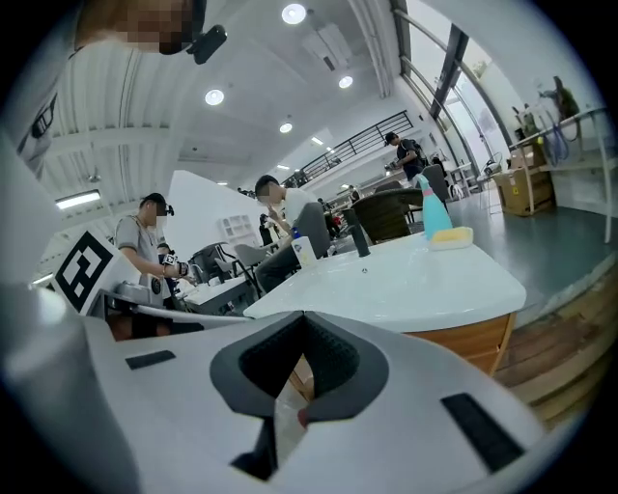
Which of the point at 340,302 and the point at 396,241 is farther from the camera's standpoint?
the point at 396,241

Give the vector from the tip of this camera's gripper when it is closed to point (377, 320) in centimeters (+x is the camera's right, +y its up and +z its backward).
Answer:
(11.1, -6.2, -8.3)

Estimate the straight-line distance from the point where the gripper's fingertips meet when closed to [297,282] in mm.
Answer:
415

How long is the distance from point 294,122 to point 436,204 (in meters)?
6.660

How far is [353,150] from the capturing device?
199.22 inches

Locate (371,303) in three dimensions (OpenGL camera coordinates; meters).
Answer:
(0.117, -0.109, -0.240)

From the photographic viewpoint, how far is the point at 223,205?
153.18 inches

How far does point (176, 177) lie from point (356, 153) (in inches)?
236.79

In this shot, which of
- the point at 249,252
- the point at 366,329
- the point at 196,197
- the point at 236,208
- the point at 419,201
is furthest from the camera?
the point at 236,208

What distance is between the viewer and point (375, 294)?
0.858ft

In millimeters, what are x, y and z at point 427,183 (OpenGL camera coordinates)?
(344, 170, -330)

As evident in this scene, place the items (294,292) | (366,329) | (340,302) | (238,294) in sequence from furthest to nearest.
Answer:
(238,294), (294,292), (340,302), (366,329)

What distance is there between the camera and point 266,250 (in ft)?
4.930

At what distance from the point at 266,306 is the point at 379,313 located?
30.7 cm

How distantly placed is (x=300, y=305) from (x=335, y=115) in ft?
22.924

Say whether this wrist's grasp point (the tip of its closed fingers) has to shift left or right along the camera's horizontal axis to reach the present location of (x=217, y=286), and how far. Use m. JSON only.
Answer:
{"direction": "left", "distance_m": 0.784}

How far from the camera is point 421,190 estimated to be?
1.778ft

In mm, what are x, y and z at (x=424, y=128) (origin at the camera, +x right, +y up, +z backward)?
(3773, 3668, -3174)

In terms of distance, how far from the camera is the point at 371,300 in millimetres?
249

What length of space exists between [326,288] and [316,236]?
69.1 cm

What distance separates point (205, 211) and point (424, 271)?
4299 millimetres

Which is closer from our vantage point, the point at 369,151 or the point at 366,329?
the point at 366,329

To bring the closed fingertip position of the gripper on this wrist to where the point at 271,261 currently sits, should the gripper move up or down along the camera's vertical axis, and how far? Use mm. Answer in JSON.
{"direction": "down", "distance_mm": 77}

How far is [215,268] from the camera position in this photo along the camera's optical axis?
7.417 ft

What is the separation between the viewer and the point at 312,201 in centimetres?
105.4

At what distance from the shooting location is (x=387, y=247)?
469 mm

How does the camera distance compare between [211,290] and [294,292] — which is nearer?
[294,292]
